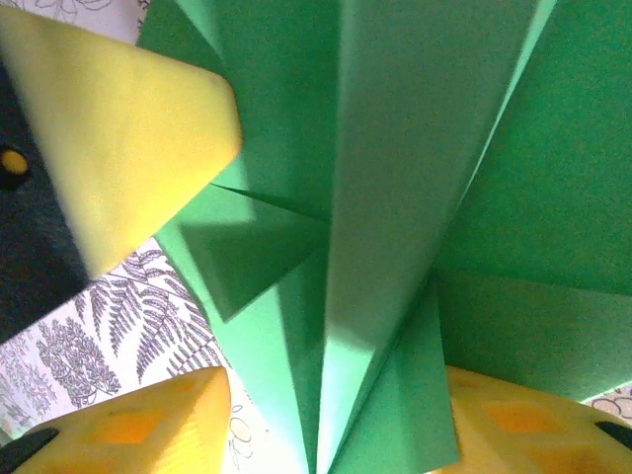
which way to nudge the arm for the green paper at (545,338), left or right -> right
